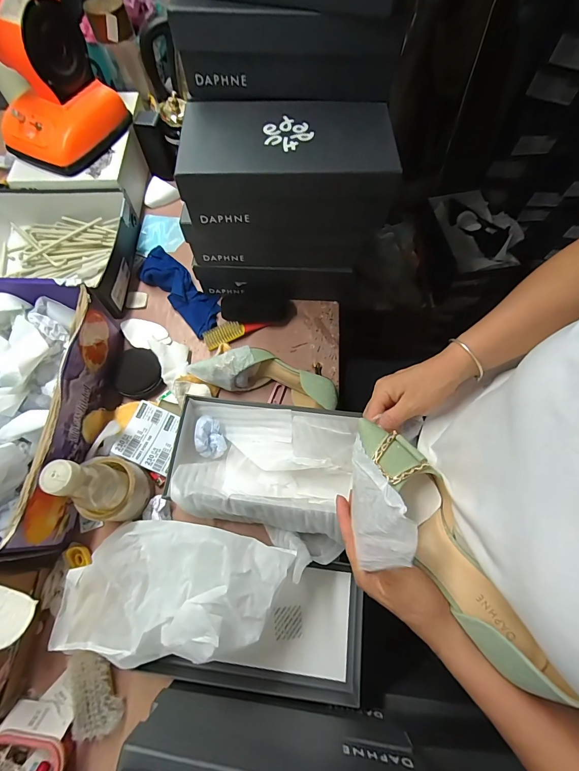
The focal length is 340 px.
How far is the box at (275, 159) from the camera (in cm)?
51.4
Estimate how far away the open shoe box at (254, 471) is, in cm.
52.5
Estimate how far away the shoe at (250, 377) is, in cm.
60.8
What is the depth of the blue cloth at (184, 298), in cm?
70.8
